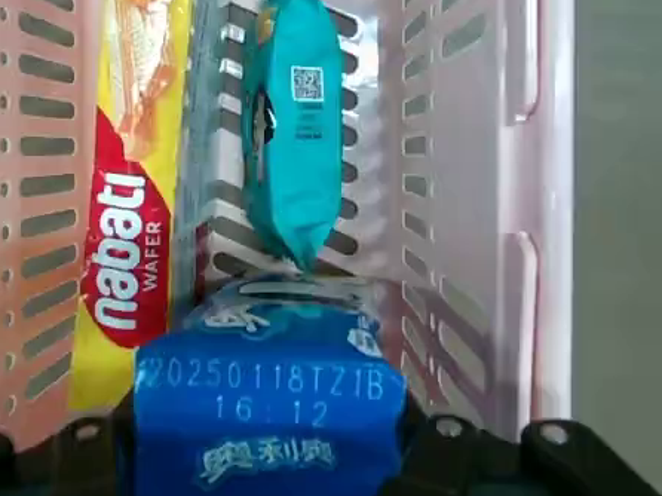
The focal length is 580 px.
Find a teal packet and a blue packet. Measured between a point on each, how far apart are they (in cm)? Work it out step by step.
Teal packet: at (291, 51), depth: about 23.8 cm
Blue packet: at (270, 400), depth: about 11.7 cm
Offset in the image plane: about 9.5 cm
Depth offset = 23.8 - 11.7 = 12.1 cm
Distance = sqrt(offset in the image plane^2 + depth offset^2) = sqrt(9.5^2 + 12.1^2) = 15.4 cm
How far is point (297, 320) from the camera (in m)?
0.140
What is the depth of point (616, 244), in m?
0.287
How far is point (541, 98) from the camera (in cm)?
13.9
